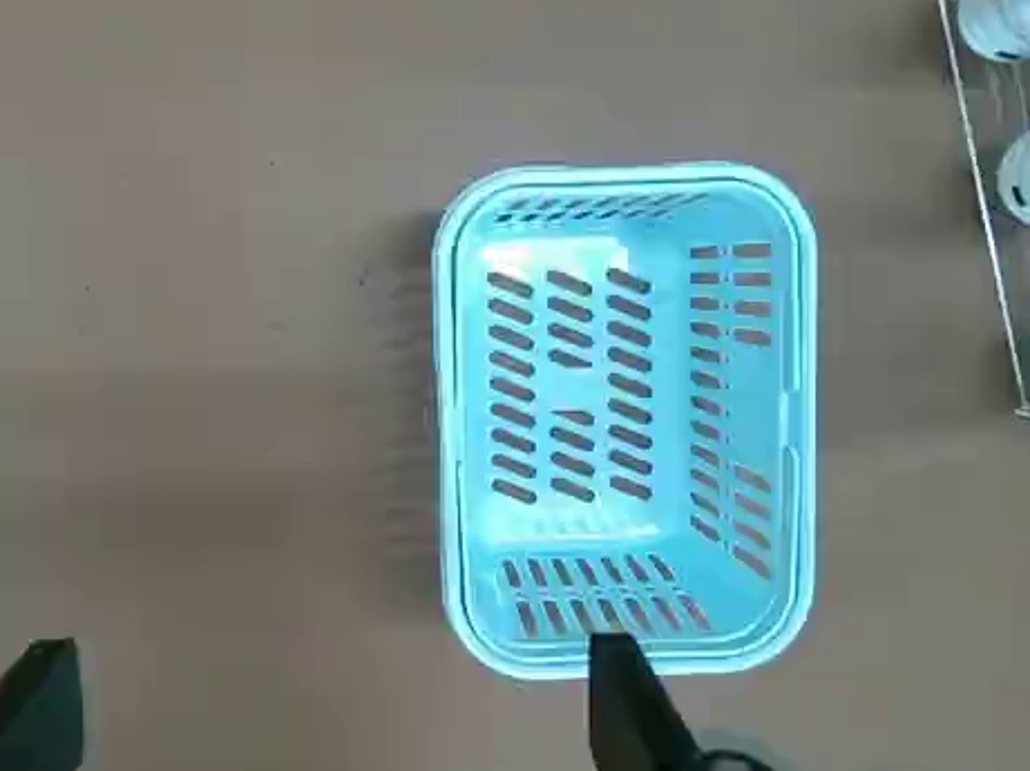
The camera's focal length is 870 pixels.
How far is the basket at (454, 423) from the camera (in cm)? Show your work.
True size ≈ 19.9 cm
Edges: (439, 422), (816, 422)
Size in the image = 816 - 439 = 377 px
Depth = focal length × true size / size in the image = 870 × 19.9 / 377 = 45.9 cm
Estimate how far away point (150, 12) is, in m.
0.582
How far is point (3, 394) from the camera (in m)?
0.603
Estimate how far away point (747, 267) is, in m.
0.492
